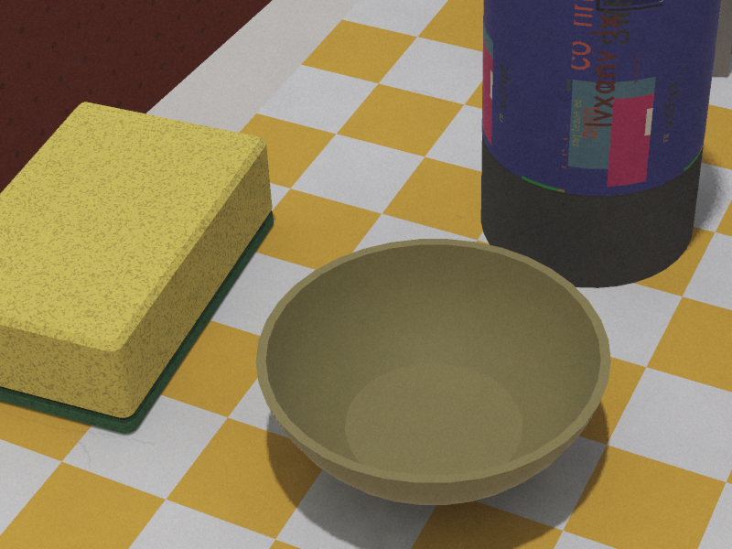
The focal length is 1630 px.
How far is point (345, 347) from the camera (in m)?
0.523
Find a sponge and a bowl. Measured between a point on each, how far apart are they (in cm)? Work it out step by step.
Sponge: at (121, 258), depth: about 52.1 cm
Bowl: at (433, 369), depth: about 52.7 cm
Gap in the image plane: about 10.6 cm
Depth gap = 52.7 - 52.1 = 0.6 cm
Total distance = sqrt(gap in the image plane^2 + depth gap^2) = sqrt(10.6^2 + 0.6^2) = 10.6 cm
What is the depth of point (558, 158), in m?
0.528
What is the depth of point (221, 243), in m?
0.549
